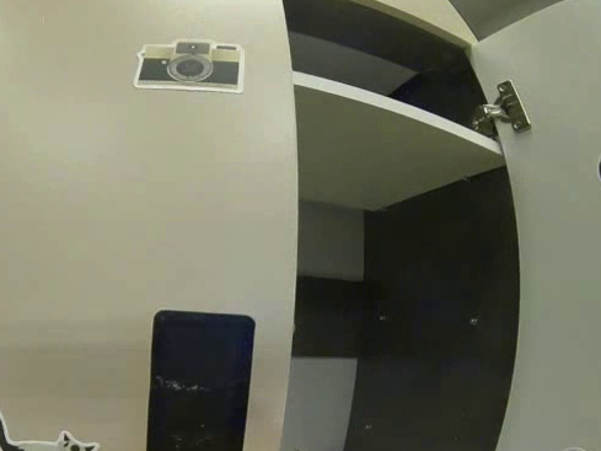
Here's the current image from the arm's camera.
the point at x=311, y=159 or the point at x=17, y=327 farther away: the point at x=311, y=159
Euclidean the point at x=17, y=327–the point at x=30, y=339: 0.8 centimeters
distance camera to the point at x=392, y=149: 31.5 centimeters
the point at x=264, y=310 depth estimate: 16.2 centimeters
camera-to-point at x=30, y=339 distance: 12.3 centimeters
